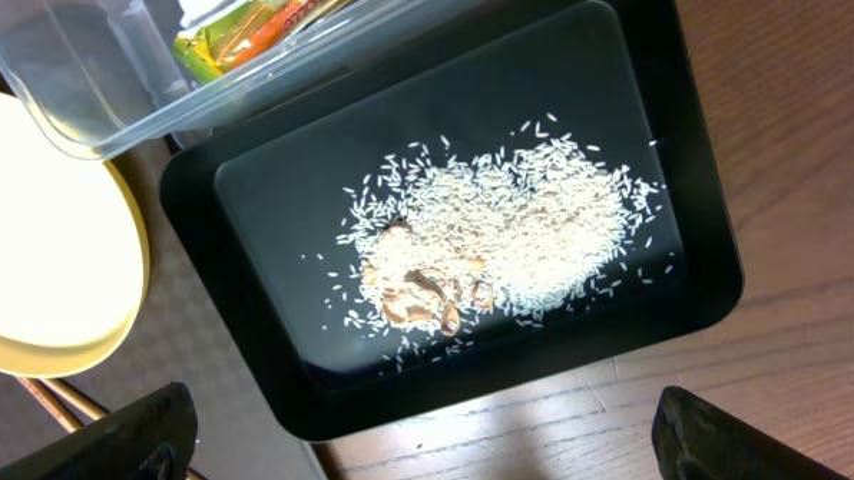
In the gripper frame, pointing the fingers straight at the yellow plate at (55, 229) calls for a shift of 24.0 cm to the left and 3.9 cm down.
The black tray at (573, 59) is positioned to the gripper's right.
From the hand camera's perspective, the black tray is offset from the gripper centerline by 6.4 cm up.
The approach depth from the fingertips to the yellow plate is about 20.9 cm.
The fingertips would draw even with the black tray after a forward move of 19.5 cm.
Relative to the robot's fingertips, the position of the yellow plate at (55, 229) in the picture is higher.
